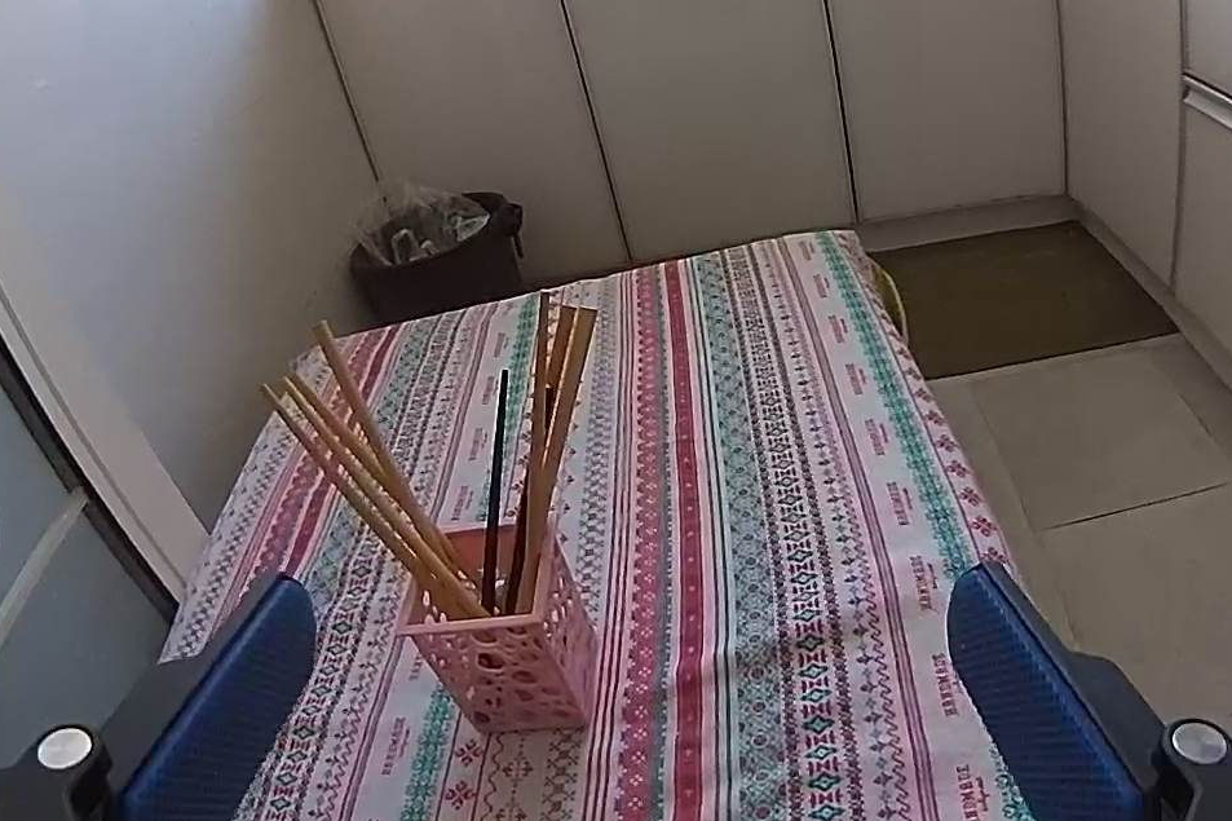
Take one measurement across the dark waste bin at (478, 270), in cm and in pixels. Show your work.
Physical span ≈ 26.4 cm
Opposite edges: (353, 276), (518, 237)
Apparent span = √((518 − 353)² + (276 − 237)²) = 170 px
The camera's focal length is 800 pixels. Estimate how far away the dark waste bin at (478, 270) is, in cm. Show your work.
Depth = focal length × physical span / apparent span = 800 × 26.4 / 170 = 124.2 cm
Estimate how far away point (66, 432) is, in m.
0.471
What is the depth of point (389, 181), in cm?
132.9
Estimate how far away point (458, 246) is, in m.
1.111
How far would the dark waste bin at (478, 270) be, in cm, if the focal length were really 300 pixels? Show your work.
Depth = focal length × physical span / apparent span = 300 × 26.4 / 170 = 46.6 cm
